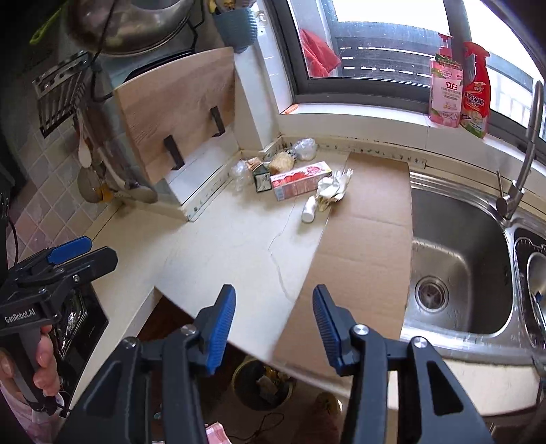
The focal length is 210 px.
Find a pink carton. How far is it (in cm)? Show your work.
Pixel: (300, 179)
Opposite edges: (272, 189), (332, 171)
Size in pixels = √((332 - 272)² + (189 - 171)²) = 63 px
True size ≈ 13.5 cm
Depth = focal length · true size / size in pixels = 210 · 13.5 / 63 = 45.0 cm
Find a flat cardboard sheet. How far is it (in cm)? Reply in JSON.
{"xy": [362, 253], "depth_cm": 31.4}
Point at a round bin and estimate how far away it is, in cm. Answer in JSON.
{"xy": [263, 381], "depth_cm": 77.0}
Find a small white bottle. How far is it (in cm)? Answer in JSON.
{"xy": [309, 208], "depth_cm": 38.2}
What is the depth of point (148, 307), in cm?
37.8
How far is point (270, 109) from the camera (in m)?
0.529
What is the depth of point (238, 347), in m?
0.276
